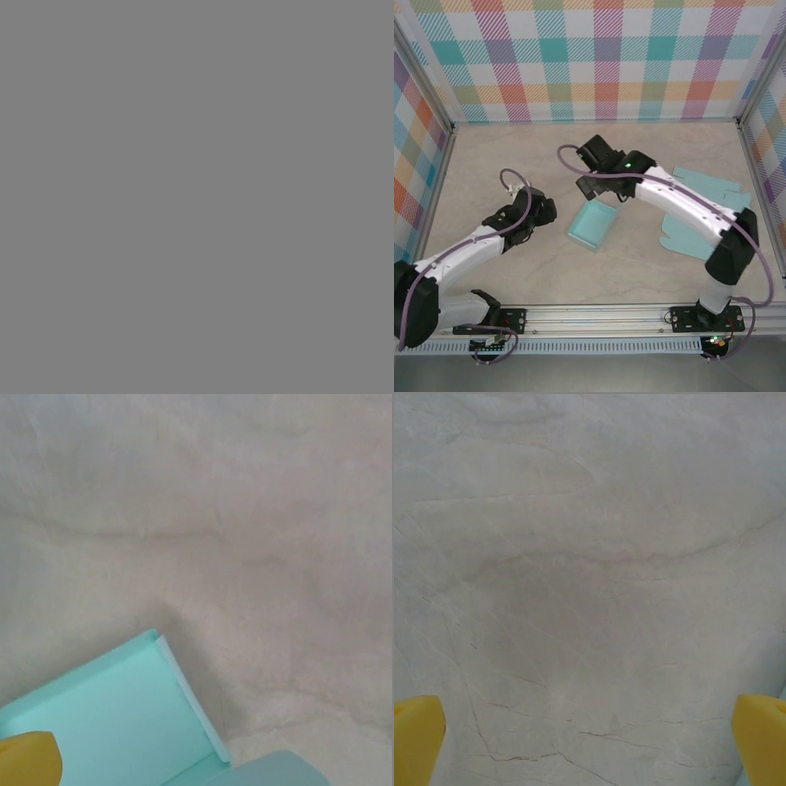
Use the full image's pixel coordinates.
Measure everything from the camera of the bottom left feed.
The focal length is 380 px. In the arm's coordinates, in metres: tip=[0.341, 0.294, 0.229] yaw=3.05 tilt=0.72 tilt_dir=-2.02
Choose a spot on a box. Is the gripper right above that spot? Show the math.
Box: pixel (112, 746)
Spot straight below the gripper: (168, 708)
Offset right in the image ≈ -0.040 m
Offset up in the image ≈ -0.027 m
Image right, in the arm's axes = (cos(yaw), sin(yaw)) = (cos(3.05), sin(3.05)) = (-0.996, 0.091)
Image up, in the arm's axes = (-sin(yaw), cos(yaw)) = (-0.091, -0.996)
Move = offset right · image right + offset up · image up = -0.040 · (-0.996, 0.091) + (-0.027) · (-0.091, -0.996) = (0.042, 0.023) m
Goal = tip + move = (0.341, 0.294) + (0.042, 0.023) = (0.383, 0.317) m
Distance to move = √(0.042² + 0.023²) = 0.048 m
Lined up (within 0.02 m)? 0.048 ≥ 0.02, so no
